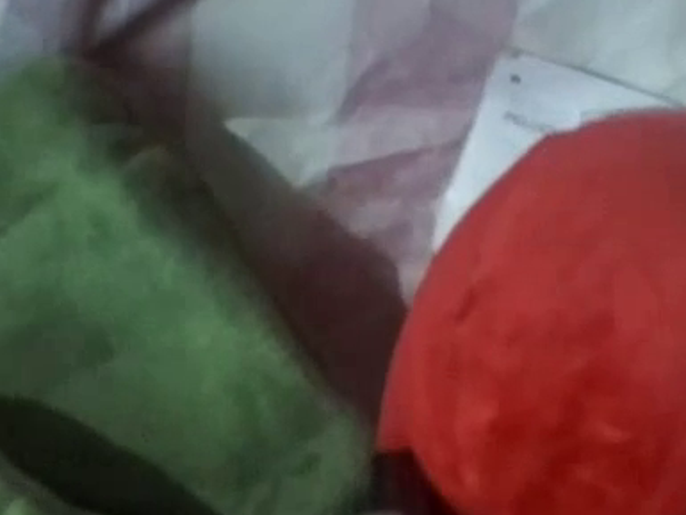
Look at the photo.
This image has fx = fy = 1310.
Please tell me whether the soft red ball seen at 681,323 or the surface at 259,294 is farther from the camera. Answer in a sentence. I'd go with the surface at 259,294.
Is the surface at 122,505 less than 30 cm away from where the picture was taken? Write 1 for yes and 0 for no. 1
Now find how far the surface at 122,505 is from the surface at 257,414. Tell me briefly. 2.2 cm or so.
